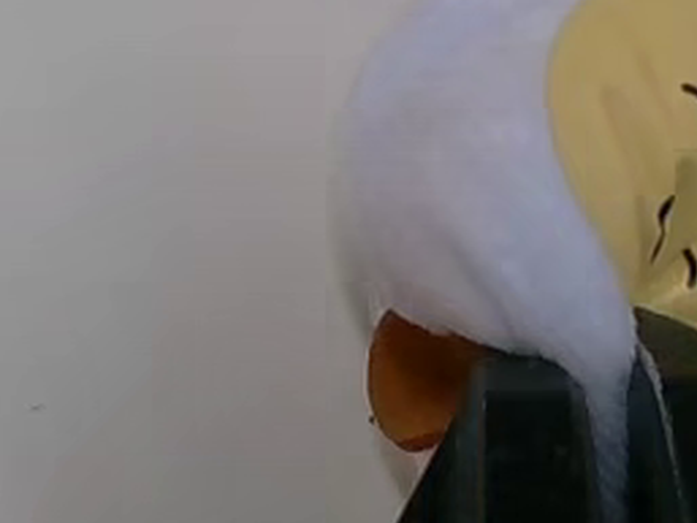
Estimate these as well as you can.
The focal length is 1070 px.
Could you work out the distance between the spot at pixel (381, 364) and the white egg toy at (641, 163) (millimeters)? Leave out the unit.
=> 30
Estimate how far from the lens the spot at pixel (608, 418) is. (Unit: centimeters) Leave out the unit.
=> 8
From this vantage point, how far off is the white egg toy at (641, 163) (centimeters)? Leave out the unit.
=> 9
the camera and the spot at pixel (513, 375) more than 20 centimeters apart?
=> No
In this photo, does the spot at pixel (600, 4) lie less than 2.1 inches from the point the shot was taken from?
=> No
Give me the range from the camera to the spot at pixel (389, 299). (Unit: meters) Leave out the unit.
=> 0.10
